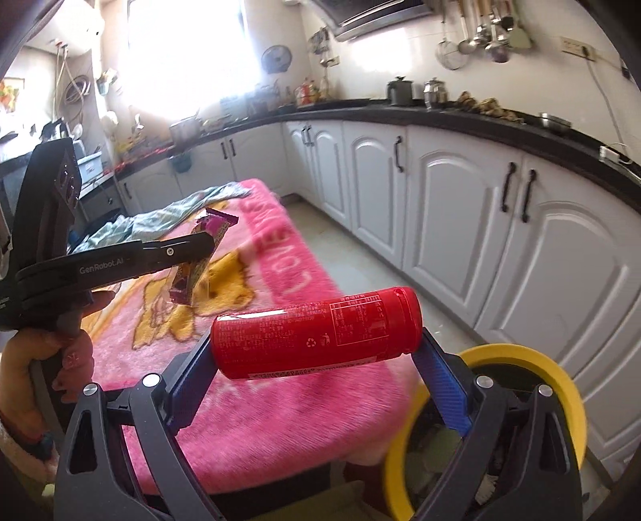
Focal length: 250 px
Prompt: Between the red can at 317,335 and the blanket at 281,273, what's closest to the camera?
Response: the red can

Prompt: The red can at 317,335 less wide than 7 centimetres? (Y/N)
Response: Y

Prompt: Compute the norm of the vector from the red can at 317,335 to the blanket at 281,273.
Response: 26.2 centimetres

